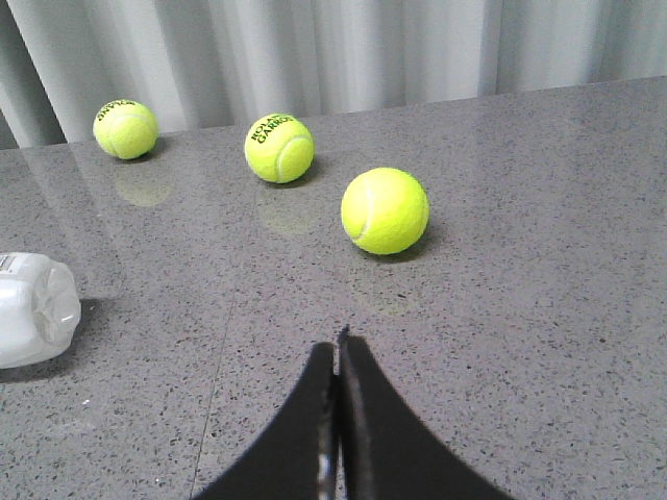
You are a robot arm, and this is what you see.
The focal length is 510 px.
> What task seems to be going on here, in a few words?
Possibly picking up tennis balls
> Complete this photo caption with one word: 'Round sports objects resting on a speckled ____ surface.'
grey
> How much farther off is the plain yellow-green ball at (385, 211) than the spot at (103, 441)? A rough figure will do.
It's 7 centimeters deeper.
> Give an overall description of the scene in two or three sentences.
Three yellow-green tennis balls sit in a diagonal row on a speckled grey surface, with a white cylindrical object lying on its side at the left edge. A pale grey, curtain-like backdrop hangs behind them. The dark tip of a gripper reaches in from the bottom of the view.
